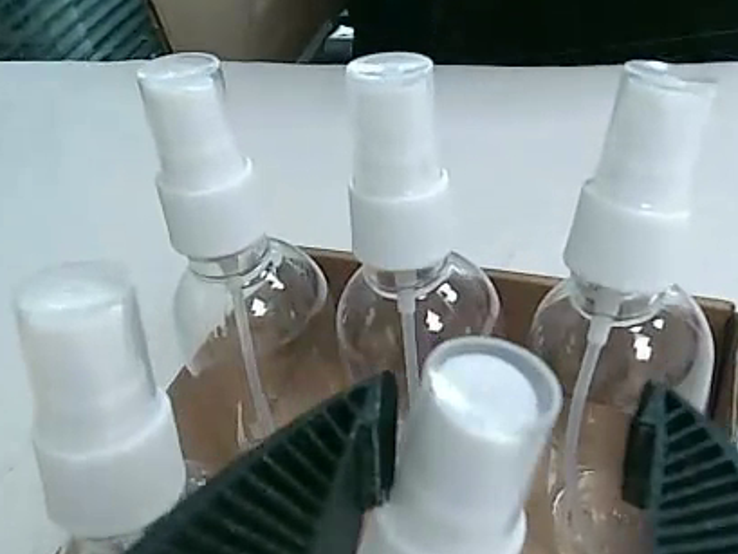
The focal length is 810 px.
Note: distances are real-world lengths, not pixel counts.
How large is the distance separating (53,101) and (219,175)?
0.48 metres

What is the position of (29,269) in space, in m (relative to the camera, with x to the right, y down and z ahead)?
(-0.190, -0.004, 0.482)

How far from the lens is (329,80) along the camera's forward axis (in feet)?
1.98

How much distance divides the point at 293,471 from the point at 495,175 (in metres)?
0.40

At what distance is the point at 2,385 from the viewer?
1.367ft

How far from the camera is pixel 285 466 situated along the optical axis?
112 millimetres

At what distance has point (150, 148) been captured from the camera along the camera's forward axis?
56.3 centimetres

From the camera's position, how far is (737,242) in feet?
1.28

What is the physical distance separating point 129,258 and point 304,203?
0.341 ft

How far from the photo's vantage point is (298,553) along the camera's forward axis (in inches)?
3.80

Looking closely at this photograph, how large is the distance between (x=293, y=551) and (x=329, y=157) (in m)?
0.45

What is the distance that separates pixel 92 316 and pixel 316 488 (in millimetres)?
52

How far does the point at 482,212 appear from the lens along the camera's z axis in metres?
0.47

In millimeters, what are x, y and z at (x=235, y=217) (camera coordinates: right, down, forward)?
(-34, -15, 212)

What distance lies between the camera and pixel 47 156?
571mm

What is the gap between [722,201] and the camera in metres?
0.42

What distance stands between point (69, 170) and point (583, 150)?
33.3 centimetres

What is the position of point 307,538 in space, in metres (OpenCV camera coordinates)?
(-0.007, 0.031, 0.099)
